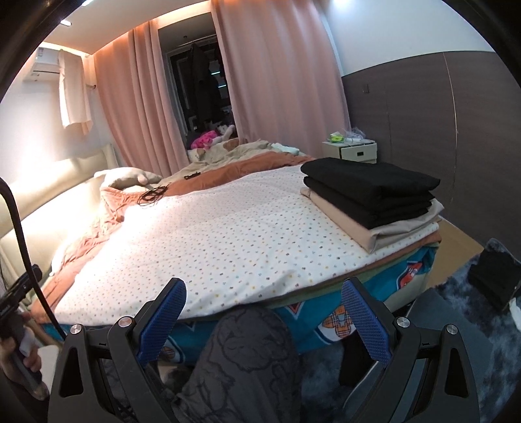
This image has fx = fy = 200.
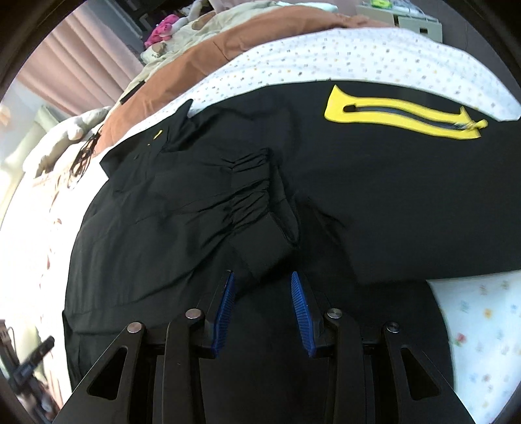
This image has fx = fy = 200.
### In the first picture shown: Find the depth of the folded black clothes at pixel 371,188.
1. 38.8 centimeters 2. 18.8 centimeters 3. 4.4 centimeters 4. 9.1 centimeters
1. 38.8 centimeters

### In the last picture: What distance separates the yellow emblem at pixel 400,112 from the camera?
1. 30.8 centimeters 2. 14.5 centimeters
2. 14.5 centimeters

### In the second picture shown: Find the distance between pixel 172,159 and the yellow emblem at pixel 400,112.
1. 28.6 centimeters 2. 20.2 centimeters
1. 28.6 centimeters

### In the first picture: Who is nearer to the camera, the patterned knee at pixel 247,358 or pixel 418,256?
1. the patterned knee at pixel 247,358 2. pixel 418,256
1. the patterned knee at pixel 247,358

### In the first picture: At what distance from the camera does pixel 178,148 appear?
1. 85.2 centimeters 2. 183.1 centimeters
2. 183.1 centimeters

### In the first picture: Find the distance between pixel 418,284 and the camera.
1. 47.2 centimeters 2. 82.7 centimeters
1. 47.2 centimeters

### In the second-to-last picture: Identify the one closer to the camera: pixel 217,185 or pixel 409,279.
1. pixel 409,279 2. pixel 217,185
1. pixel 409,279

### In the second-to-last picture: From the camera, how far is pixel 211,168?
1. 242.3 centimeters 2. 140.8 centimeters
2. 140.8 centimeters

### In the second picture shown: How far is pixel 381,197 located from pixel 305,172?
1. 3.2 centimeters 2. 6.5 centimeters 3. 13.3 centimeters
2. 6.5 centimeters

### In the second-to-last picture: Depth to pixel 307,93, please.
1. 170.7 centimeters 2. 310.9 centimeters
1. 170.7 centimeters

